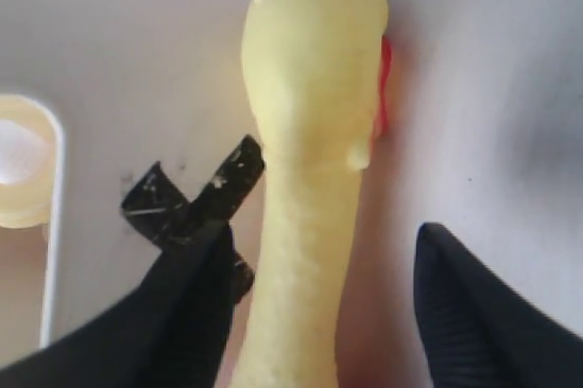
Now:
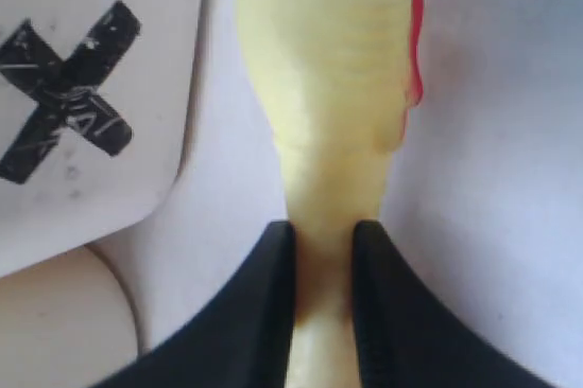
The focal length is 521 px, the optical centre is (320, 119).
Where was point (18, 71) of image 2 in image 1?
[145, 217]
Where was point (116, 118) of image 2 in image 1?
[239, 260]
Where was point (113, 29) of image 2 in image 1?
[240, 165]
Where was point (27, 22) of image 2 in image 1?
[157, 165]
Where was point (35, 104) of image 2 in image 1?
[159, 251]
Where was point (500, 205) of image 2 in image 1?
out of view
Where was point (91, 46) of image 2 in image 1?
[219, 184]
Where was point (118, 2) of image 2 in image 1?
[246, 137]
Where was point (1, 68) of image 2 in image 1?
[128, 215]
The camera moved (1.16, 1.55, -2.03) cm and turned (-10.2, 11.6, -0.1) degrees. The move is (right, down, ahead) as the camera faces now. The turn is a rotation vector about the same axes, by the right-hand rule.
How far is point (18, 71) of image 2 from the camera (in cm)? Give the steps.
Same point in image 1: (145, 217)
Lens distortion: small
With the camera's turn undone = (145, 217) rotated by (10.2, -11.6, 0.1) degrees = (22, 127)
Shift in y = 127 − 71 = 56 px
Pixels from centre = 127 − 119 = 8 px
Depth = (focal length × move down − pixels from centre × move ahead) / shift = (521 × 1.55 − 8 × (-2.03)) / 56 = (807.55 − (-16.24)) / 56 = 823.79 / 56 = 14.7 cm
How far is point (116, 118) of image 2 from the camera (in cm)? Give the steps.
Same point in image 1: (239, 260)
Lens distortion: small
With the camera's turn undone = (239, 260) rotated by (10.2, -11.6, 0.1) degrees = (130, 168)
Shift in y = 168 − 118 = 50 px
Pixels from centre = 168 − 119 = 49 px
Depth = (focal length × move down − pixels from centre × move ahead) / shift = (521 × 1.55 − 49 × (-2.03)) / 50 = (807.55 − (-99.47)) / 50 = 907.02 / 50 = 18.1 cm
